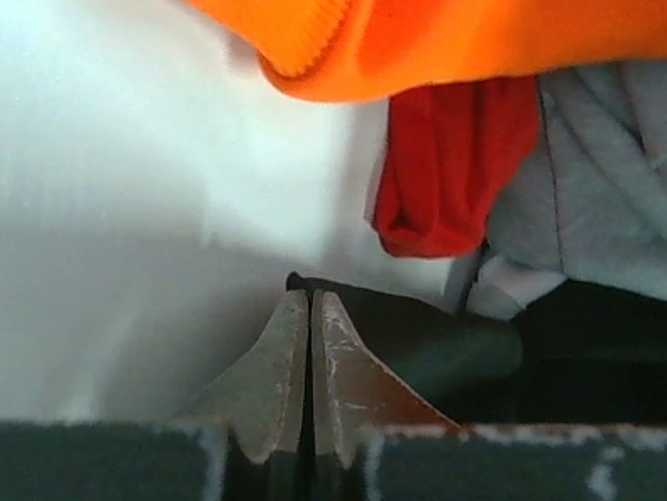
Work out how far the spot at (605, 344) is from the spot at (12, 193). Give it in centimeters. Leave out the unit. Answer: 31.6
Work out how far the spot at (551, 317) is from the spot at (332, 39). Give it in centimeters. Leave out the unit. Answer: 26.3
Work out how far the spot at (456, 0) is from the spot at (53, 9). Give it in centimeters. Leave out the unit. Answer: 12.0
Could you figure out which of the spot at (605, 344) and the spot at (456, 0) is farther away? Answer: spot at (605, 344)
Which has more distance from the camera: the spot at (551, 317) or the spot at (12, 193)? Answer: spot at (551, 317)
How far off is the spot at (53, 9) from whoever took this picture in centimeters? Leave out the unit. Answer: 10.8
